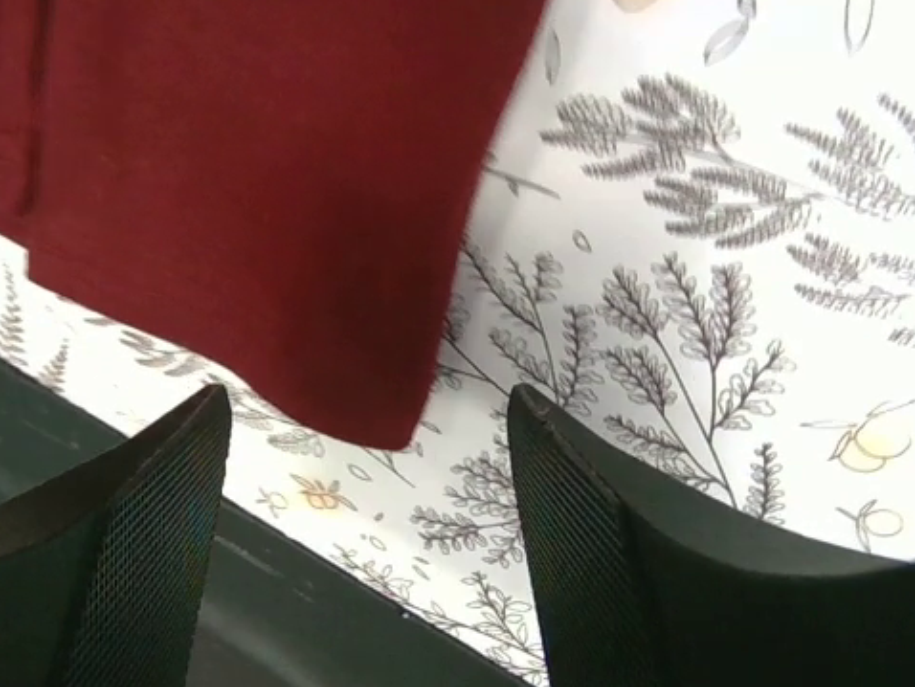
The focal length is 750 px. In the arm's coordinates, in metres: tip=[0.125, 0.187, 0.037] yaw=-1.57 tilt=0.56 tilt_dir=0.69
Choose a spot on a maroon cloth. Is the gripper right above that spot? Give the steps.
Maroon cloth: at (209, 67)
Going straight down, the gripper lands at: (412, 341)
Gap right in the image ≈ -0.045 m
Gap up in the image ≈ 0.059 m
Image right, in the arm's axes = (cos(yaw), sin(yaw)) = (cos(-1.57), sin(-1.57)) = (0.001, -1.000)
Image up, in the arm's axes = (-sin(yaw), cos(yaw)) = (1.000, 0.001)
Move = gap right × image right + gap up × image up = -0.045 × (0.001, -1.000) + 0.059 × (1.000, 0.001) = (0.059, 0.045) m
New position = tip + move = (0.125, 0.187) + (0.059, 0.045) = (0.184, 0.232) m
Distance to move = √(0.059² + 0.045²) = 0.074 m
Lined up (within 0.02 m)? 0.074 ≥ 0.02, so no
